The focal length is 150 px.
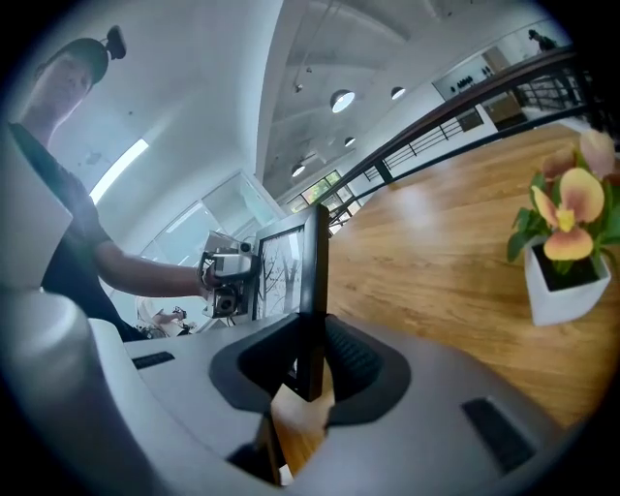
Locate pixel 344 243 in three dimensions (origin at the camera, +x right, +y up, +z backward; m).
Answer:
(0.123, 0.002, -0.543)

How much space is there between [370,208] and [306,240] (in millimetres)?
647

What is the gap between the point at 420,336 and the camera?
13.4 centimetres

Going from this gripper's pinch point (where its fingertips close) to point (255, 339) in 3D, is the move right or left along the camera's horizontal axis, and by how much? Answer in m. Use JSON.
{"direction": "left", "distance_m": 0.023}

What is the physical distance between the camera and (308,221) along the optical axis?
120 mm

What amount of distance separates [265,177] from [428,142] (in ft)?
18.334

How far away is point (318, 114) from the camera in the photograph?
3.501 meters

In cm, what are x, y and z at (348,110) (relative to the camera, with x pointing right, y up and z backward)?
(120.2, 439.3, -376.1)

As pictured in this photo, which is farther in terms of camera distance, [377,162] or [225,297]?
[377,162]

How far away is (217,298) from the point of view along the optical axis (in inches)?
7.85

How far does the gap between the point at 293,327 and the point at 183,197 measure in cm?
303.0

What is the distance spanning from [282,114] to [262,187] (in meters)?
2.081

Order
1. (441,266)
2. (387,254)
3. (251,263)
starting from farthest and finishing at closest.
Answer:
(387,254)
(441,266)
(251,263)

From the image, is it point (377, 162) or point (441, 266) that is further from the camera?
point (377, 162)

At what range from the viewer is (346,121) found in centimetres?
422.6

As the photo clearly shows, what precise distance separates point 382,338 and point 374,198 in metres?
0.854

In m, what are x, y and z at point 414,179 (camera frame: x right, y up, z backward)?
(0.476, 0.300, -0.568)

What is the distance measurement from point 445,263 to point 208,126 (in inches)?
131.14

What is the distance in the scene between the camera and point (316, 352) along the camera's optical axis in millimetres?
98

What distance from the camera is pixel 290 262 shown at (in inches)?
5.04

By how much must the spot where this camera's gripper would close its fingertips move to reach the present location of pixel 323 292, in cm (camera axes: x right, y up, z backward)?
(1.6, 1.7, -0.1)

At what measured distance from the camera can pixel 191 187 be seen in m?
2.037

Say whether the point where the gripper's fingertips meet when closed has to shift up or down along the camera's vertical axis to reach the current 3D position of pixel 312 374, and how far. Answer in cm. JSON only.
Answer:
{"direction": "down", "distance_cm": 5.1}

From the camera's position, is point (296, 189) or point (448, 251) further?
point (296, 189)

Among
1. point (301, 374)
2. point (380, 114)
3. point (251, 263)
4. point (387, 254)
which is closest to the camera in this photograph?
point (301, 374)

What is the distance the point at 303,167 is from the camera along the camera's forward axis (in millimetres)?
4716

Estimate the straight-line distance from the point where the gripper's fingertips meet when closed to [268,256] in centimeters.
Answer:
6.8
